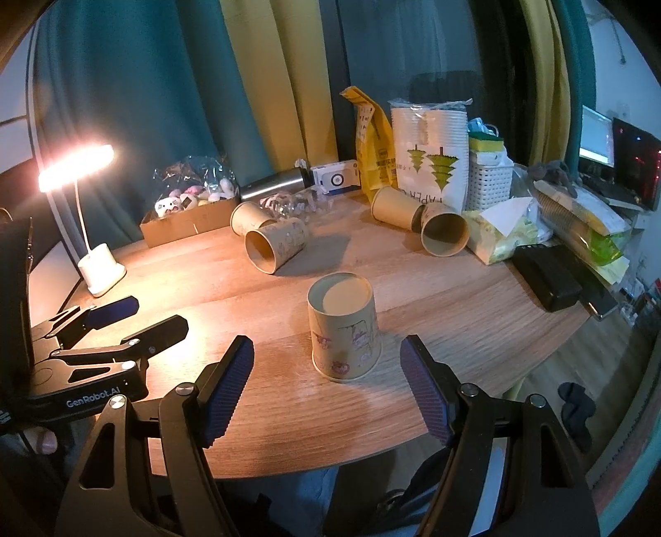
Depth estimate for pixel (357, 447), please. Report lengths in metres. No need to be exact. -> 0.17 metres
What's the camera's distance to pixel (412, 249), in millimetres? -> 386 millimetres
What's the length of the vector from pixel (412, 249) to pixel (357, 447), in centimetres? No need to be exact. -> 30 centimetres
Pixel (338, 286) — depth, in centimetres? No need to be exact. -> 22 centimetres
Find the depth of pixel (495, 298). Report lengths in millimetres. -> 273 millimetres
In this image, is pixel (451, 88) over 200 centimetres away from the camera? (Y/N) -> N
